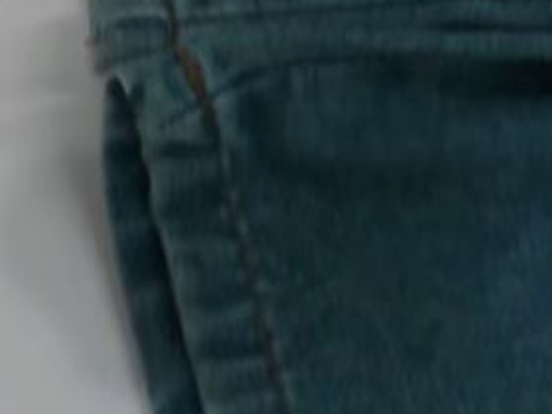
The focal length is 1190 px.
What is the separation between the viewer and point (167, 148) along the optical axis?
0.828 feet

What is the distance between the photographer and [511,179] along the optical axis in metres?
0.260

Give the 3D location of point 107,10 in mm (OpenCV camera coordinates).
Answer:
(-36, -42, 258)

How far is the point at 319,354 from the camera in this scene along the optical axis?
0.249 meters

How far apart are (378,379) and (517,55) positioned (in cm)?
7.3

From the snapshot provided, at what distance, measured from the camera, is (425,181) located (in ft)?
0.854

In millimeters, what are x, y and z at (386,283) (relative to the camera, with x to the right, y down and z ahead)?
(23, 16, 255)

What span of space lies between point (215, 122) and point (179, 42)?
0.060 feet

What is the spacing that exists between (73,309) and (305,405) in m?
0.054

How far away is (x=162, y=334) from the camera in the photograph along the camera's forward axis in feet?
0.822

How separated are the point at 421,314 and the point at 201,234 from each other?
50mm

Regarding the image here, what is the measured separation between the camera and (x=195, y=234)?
0.835 feet

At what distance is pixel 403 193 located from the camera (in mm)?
260

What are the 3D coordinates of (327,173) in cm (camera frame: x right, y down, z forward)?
(1.1, -0.7, 25.9)

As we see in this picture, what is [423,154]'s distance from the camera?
0.260m

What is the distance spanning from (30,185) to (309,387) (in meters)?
0.077

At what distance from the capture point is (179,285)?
0.251 metres

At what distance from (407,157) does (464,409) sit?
0.180 feet
